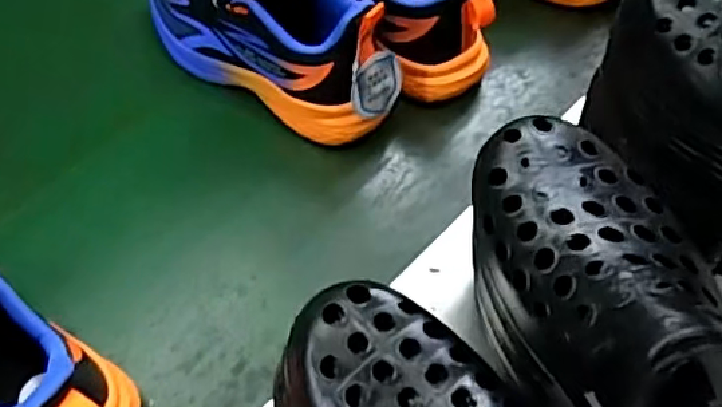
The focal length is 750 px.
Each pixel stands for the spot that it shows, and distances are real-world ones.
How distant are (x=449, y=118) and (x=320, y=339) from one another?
0.990 feet

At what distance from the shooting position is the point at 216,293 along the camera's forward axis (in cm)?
50.6

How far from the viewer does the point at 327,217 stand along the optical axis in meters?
0.537

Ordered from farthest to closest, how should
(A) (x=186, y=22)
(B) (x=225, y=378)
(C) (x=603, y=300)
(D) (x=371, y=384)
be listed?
(A) (x=186, y=22), (B) (x=225, y=378), (D) (x=371, y=384), (C) (x=603, y=300)

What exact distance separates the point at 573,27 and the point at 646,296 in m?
0.419

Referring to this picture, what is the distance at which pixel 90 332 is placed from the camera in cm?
48.6

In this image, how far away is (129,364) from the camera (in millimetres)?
477

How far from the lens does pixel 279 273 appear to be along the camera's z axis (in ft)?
1.677

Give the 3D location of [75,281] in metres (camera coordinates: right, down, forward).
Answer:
(-0.197, 0.054, 0.507)

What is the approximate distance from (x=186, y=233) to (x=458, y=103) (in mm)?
239

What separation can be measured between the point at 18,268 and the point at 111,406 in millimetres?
145

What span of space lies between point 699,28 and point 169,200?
0.361 metres

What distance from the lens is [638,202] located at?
34.1 cm

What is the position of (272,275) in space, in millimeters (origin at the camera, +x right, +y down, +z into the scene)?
(-61, 49, 510)

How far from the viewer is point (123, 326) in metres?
0.492

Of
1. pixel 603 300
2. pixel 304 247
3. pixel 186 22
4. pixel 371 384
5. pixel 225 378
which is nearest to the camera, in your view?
pixel 603 300

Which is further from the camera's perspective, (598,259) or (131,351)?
(131,351)

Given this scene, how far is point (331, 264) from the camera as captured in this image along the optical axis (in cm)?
51.2

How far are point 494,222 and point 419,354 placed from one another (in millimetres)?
67

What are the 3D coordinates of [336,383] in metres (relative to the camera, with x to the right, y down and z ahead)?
(-0.011, 0.079, 0.331)

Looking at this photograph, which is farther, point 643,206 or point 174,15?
point 174,15

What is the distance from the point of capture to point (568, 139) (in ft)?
1.168

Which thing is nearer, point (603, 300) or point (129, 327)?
point (603, 300)
